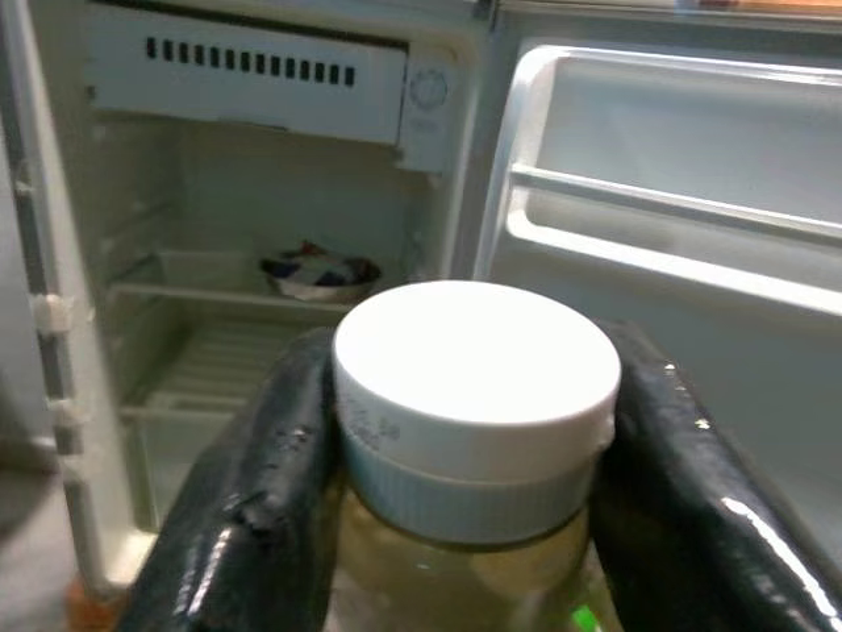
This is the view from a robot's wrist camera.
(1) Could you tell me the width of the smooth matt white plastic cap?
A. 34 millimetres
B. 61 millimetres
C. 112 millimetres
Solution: A
